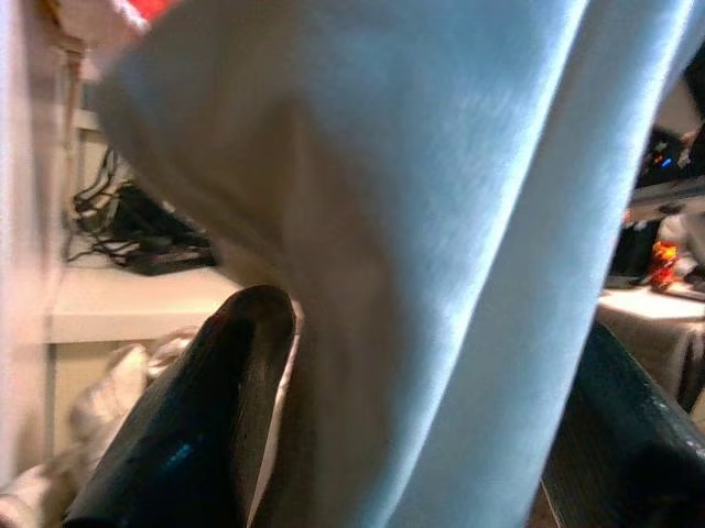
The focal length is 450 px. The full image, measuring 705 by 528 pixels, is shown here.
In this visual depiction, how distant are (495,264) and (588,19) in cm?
3.6

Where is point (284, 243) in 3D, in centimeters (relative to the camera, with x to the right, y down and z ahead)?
(-1.1, -0.3, 7.0)

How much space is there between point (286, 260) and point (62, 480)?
34.4 centimetres

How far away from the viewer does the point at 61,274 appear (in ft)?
1.776

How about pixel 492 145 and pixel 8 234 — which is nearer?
pixel 492 145

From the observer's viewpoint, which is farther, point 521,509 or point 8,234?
point 8,234

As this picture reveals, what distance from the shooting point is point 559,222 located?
0.062 meters

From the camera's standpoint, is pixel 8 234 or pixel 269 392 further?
pixel 8 234

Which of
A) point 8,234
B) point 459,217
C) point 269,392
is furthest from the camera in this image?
point 8,234

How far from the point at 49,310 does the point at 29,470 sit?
200 millimetres

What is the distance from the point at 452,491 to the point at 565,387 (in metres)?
0.021

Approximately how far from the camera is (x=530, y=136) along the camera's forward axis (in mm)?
58

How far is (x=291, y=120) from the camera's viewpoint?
0.062 meters

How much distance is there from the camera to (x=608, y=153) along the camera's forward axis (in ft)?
0.203

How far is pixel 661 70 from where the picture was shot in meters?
0.061

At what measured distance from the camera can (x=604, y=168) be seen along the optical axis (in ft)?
0.203

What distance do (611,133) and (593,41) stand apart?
0.043 ft

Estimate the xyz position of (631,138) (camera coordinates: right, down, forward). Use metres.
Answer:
(0.038, -0.018, 0.062)

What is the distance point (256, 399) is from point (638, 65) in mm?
76

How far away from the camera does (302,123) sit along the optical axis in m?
0.060

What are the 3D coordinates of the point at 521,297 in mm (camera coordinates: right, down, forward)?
(23, 4, 61)

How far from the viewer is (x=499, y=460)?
60mm

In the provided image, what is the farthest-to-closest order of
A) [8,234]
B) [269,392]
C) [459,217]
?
1. [8,234]
2. [269,392]
3. [459,217]
